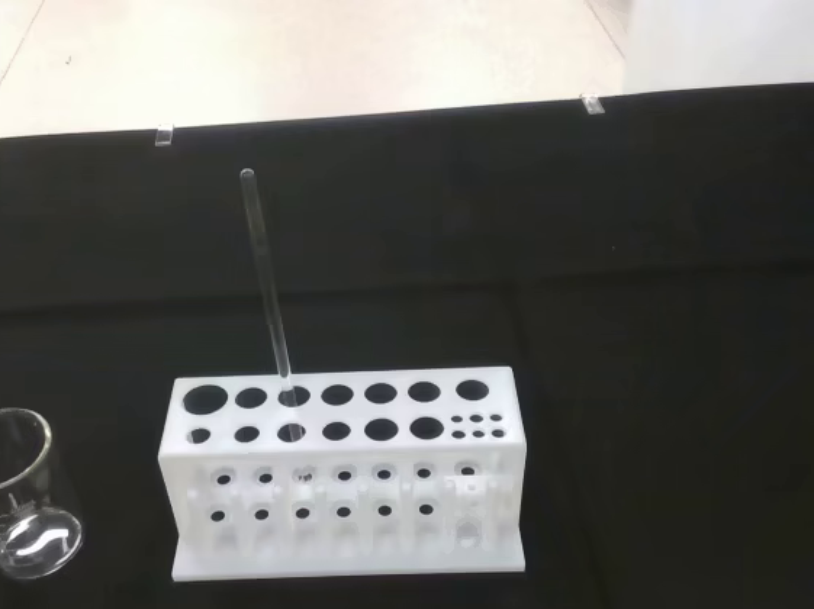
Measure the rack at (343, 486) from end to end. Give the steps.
Physical size ≈ 22.7 cm
Opposite edges: (165, 479), (524, 469)
Apparent size = sqrt((524 - 165)^2 + (479 - 469)^2) = 359 px
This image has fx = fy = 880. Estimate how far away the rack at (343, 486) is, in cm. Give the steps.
Depth = focal length * physical size / apparent size = 880 * 22.7 / 359 = 55.6 cm
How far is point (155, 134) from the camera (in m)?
1.04
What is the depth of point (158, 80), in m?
2.25
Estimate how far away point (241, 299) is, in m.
0.81
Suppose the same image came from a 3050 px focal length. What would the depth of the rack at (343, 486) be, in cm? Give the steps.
Depth = focal length * physical size / apparent size = 3050 * 22.7 / 359 = 192.9 cm
